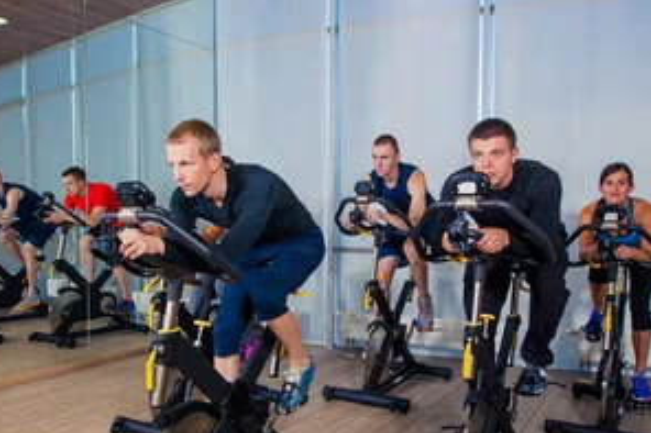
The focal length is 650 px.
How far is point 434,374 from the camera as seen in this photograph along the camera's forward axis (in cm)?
497

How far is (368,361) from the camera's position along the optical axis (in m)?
4.43

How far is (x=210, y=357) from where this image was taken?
3.09 meters

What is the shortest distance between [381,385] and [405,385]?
375 millimetres

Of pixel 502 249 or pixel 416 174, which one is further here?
pixel 416 174

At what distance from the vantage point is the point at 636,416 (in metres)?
4.15

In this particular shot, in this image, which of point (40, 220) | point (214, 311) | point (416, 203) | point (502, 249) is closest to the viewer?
point (502, 249)

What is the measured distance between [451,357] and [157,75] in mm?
3779

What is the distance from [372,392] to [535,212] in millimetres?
2012

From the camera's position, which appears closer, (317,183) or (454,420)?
(454,420)

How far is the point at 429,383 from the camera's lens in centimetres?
486

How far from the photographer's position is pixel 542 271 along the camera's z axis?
9.41 feet

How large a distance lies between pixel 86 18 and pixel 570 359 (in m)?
4.98

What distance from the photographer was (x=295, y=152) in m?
6.40

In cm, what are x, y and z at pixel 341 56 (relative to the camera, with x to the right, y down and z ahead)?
(14, -149, 621)

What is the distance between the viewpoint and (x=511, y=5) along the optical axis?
5583 mm

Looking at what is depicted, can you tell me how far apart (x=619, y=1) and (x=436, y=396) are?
3.36 metres

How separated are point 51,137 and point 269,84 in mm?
2218

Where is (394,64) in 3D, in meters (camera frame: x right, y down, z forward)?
(0.61, -1.36, 6.01)

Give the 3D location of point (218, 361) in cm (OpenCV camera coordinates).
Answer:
(-49, 67, 288)

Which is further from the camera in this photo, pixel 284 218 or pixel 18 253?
pixel 18 253

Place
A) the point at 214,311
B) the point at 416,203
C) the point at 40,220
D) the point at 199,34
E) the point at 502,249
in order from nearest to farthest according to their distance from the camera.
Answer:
the point at 502,249 → the point at 214,311 → the point at 416,203 → the point at 40,220 → the point at 199,34

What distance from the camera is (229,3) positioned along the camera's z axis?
21.9 ft
